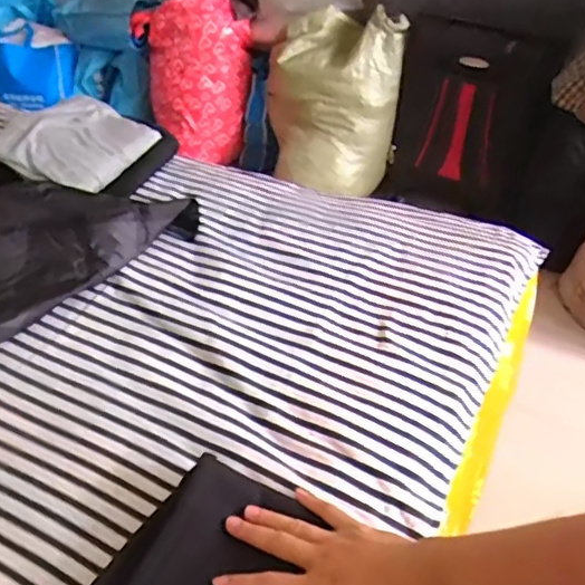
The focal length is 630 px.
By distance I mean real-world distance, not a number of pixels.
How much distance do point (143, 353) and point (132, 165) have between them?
387mm

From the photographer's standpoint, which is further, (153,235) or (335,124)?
(335,124)

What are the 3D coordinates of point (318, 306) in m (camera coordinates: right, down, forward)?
(0.034, 0.018, 0.816)

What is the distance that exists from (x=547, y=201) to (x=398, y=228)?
2.616 ft

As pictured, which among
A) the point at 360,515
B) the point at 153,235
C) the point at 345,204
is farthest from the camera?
the point at 345,204

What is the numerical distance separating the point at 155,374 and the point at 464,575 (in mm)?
423

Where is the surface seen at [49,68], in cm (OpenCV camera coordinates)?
(-72.3, -66.7, 187.2)

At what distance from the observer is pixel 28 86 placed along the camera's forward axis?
1827 millimetres

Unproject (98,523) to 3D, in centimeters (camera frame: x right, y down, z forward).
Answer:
(-18.2, 21.6, 59.6)

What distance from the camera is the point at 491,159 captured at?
5.070 feet

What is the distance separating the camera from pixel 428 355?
75.8cm

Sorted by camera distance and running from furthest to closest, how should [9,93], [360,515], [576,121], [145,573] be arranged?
[9,93] > [576,121] > [360,515] > [145,573]

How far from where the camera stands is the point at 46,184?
3.074 feet

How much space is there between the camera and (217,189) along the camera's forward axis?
1028 mm

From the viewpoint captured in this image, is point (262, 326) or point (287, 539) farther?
point (262, 326)

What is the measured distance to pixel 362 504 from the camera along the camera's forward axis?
2.020 feet

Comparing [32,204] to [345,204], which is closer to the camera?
[32,204]

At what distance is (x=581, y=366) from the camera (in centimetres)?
140.0

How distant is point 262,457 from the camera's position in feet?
2.12

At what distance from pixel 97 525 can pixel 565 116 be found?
123.0cm

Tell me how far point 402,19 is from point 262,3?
383mm

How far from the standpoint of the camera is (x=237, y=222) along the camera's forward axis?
3.130ft

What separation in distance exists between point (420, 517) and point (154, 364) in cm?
34.5
